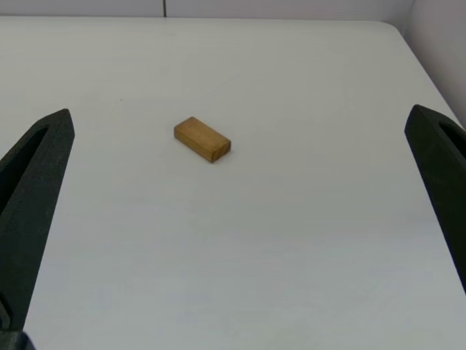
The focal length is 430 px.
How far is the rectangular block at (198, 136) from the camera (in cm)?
46.9
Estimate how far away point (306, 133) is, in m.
0.472
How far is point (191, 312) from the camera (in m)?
0.314
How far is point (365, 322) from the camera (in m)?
0.306
